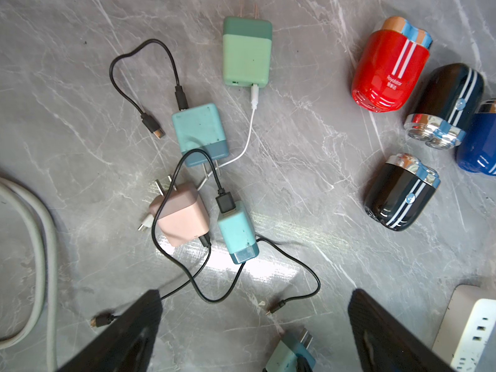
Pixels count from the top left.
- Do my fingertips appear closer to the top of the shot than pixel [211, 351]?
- Yes.
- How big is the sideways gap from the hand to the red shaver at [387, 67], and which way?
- 11.5cm right to line up with the red shaver at [387, 67].
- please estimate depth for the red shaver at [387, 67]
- Roughly 18.2cm.
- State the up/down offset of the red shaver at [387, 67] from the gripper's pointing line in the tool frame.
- Looks like 9.0cm up.
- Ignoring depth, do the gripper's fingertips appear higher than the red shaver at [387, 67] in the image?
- No.
